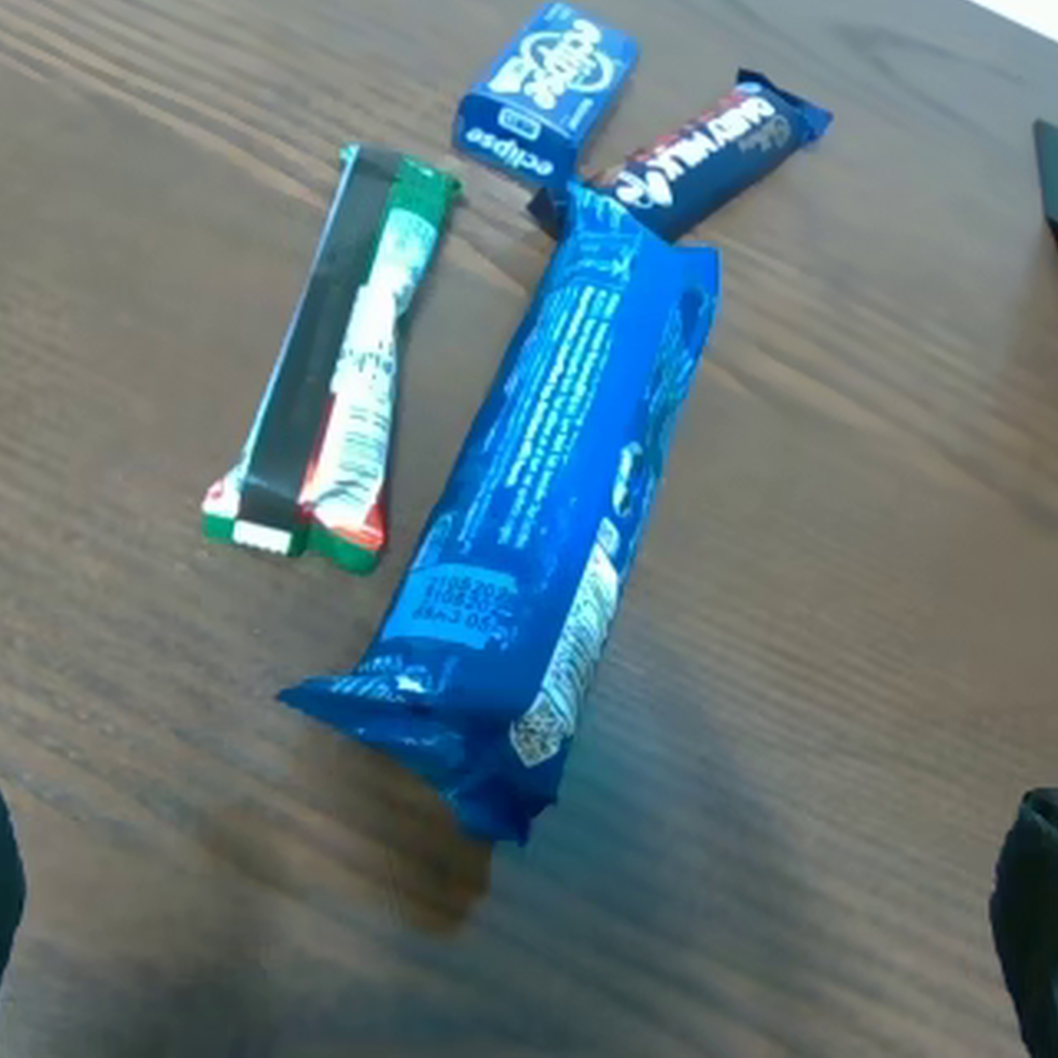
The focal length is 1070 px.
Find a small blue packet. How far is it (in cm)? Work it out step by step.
Position in the image: (545, 87)
Edge pixels: (494, 67), (601, 125)
Apparent span = √((601 - 494)² + (125 - 67)²) = 122 px
Physical span ≈ 3.9 cm
Depth = focal length · physical span / apparent span = 1070 · 3.9 / 122 = 34.2 cm
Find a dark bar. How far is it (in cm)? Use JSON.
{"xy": [703, 153], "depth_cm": 34.9}
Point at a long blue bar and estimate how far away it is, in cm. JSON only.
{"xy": [538, 515], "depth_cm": 20.9}
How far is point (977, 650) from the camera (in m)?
0.283
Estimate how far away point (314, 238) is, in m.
0.300
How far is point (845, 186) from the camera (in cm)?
40.1
